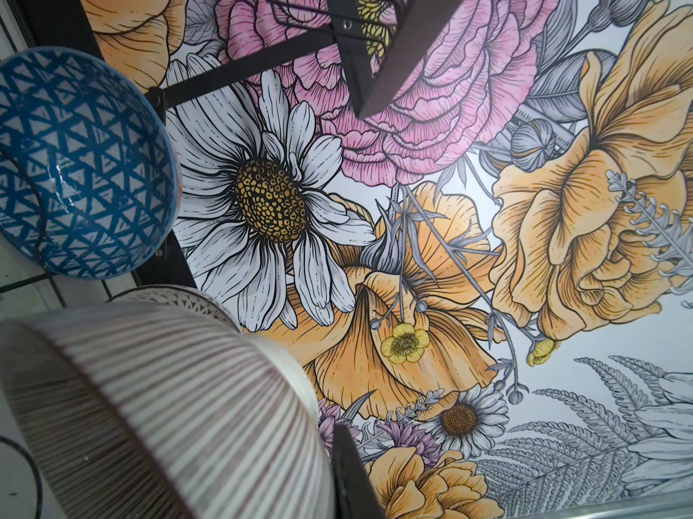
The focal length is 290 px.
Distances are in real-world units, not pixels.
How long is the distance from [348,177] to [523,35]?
0.225 meters

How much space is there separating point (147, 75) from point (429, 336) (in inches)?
18.14

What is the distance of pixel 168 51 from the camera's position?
0.320 meters

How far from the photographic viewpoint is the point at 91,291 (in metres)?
0.187

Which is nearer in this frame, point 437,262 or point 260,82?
point 260,82

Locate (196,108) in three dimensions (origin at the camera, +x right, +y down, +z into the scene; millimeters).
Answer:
(-177, -166, 333)

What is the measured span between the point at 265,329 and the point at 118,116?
28.1 centimetres

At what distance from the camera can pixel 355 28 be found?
198mm

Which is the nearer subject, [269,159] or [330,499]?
[330,499]

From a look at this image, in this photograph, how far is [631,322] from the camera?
425 mm

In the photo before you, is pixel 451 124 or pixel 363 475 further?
pixel 451 124

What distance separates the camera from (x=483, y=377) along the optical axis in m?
0.428

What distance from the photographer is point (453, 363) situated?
42.0 centimetres

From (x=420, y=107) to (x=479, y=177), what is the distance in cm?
10.3

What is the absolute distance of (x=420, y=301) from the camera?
39.7cm

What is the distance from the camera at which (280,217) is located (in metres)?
0.363

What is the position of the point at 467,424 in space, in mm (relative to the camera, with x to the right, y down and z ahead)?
(177, 231, 443)

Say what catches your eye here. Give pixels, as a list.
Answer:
- pink-striped bowl [159, 405]
